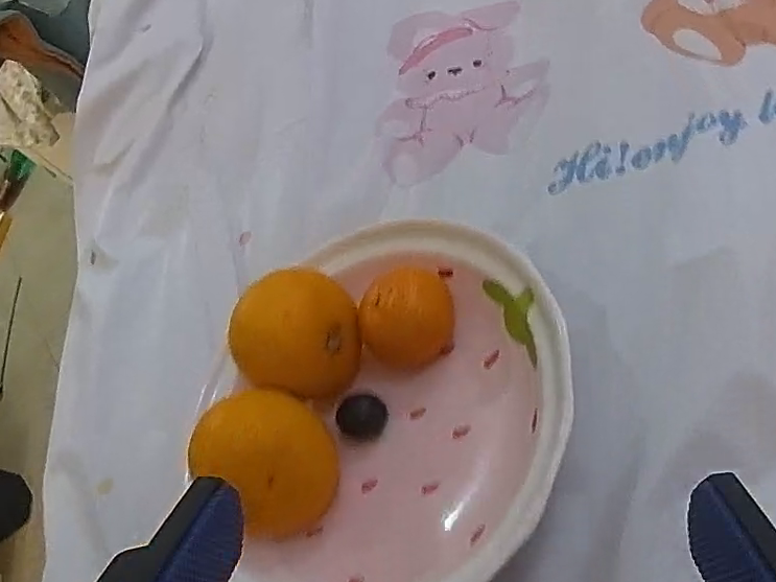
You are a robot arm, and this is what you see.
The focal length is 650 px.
Q1. In this image, is the small mandarin at pixel x=405, y=317 narrower than 2.6 centimetres? (yes/no)
A1. no

Q2. Point to the dark berry, then give the depth in centimeters.
A2. x=363, y=418, 28 centimetres

Q3. How much distance separates the camera from the pink plate at pixel x=481, y=505? (in centimeters) A rough figure will do.
A3. 24 centimetres

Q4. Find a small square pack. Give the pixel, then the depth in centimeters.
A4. not in the image

